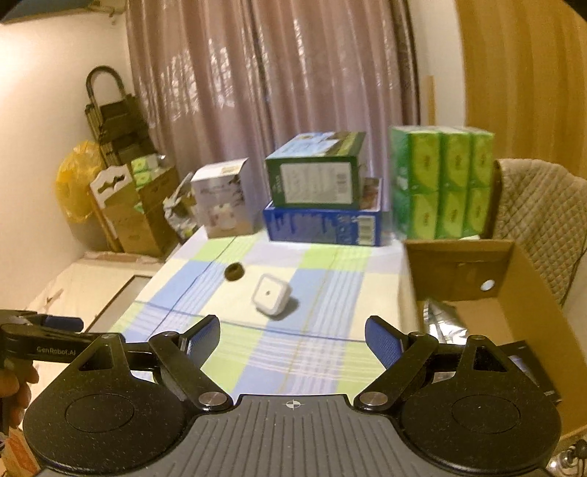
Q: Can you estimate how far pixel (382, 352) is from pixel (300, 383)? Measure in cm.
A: 28.5 cm
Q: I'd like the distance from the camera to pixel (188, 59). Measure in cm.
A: 128.4 cm
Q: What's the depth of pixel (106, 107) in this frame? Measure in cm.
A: 132.6 cm
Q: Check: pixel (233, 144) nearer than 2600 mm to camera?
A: yes
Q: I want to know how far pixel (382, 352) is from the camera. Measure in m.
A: 0.104 m
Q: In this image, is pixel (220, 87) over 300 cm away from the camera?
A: no
